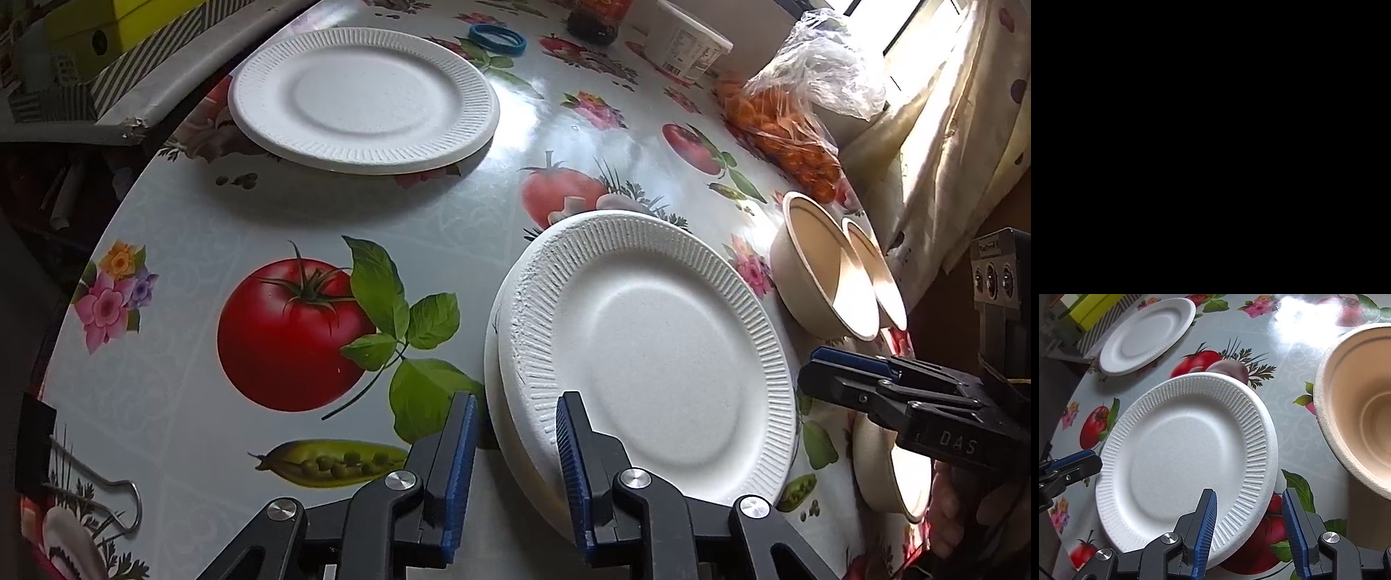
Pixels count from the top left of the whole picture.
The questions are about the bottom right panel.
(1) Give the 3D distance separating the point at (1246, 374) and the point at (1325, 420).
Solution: About 11.7 cm.
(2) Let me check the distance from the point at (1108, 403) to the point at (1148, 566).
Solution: About 27.8 cm.
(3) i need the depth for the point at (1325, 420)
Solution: About 11.0 cm.
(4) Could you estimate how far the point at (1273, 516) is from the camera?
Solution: About 14.6 cm.
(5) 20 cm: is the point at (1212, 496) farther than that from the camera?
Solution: No.
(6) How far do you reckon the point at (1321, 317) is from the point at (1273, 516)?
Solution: About 21.7 cm.
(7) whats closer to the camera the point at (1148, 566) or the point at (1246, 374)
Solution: The point at (1148, 566).
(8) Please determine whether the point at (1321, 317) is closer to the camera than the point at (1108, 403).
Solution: Yes.
